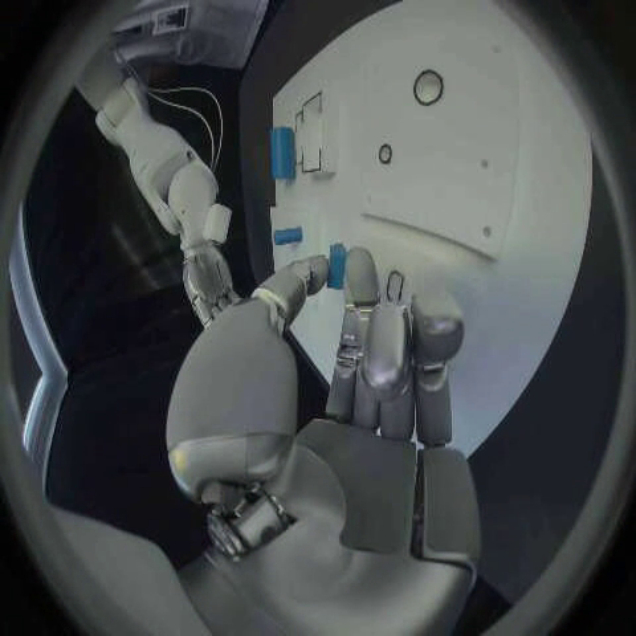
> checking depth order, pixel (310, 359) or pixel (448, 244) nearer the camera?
pixel (448, 244)
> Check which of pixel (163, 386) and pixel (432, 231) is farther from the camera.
pixel (163, 386)
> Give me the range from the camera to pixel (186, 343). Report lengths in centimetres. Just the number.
93.8
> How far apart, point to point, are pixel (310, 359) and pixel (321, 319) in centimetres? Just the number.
9.9
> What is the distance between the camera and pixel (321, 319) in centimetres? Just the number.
25.9
